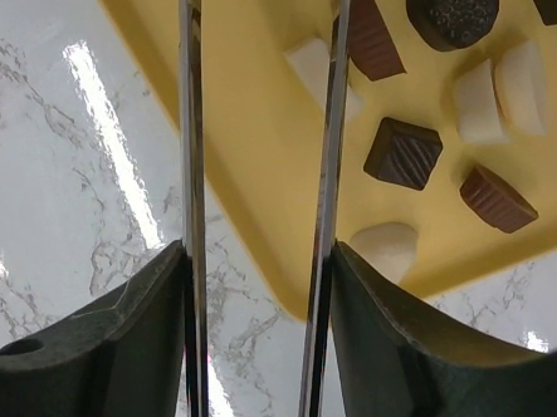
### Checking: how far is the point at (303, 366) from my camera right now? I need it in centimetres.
28.2

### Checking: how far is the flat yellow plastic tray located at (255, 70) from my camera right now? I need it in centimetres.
20.6

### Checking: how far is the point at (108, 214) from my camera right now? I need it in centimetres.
23.7

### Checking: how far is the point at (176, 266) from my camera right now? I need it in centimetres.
12.2

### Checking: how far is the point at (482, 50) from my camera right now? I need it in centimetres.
20.4

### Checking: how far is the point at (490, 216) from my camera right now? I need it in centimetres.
21.9

